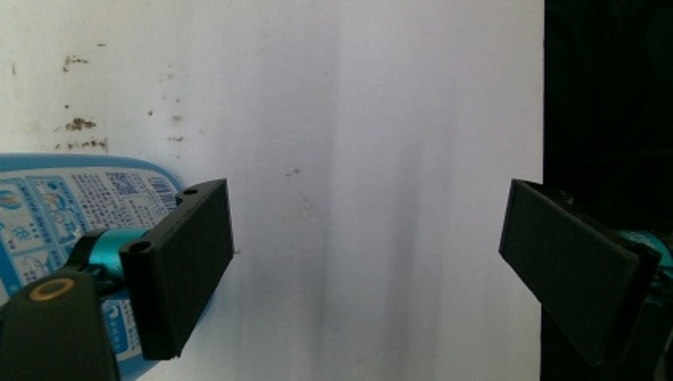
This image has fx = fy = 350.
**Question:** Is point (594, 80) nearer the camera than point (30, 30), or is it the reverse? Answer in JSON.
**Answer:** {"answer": "point (30, 30)"}

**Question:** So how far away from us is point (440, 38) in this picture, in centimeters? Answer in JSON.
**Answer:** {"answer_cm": 16.8}

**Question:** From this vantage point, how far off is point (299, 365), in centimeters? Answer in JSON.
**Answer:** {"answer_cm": 18.0}

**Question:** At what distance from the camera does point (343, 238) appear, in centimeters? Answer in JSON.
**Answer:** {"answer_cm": 17.6}

